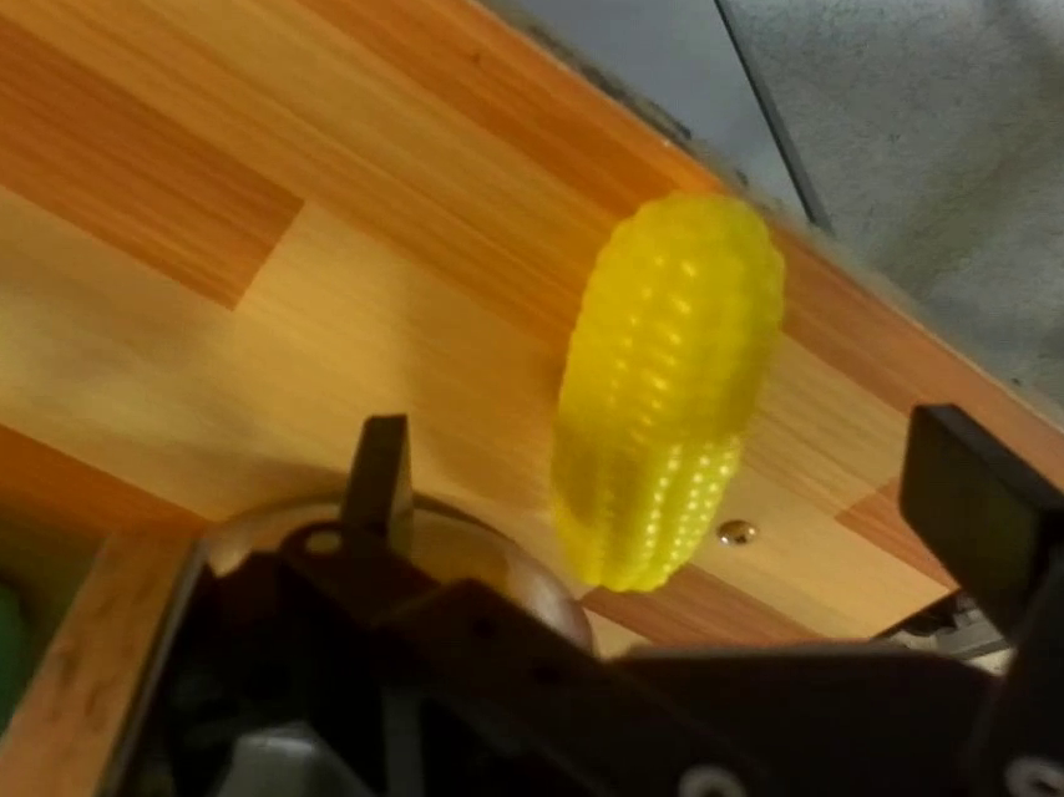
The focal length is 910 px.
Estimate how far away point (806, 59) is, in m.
0.76
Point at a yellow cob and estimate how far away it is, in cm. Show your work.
Position in the image: (674, 338)
Edges: (567, 362), (749, 418)
Span in pixels = √((749 − 567)² + (418 − 362)²) = 190 px
Actual span ≈ 3.2 cm
Depth = focal length × actual span / span in pixels = 910 × 3.2 / 190 = 15.3 cm
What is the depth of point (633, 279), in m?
0.14
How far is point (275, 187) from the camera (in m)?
0.16
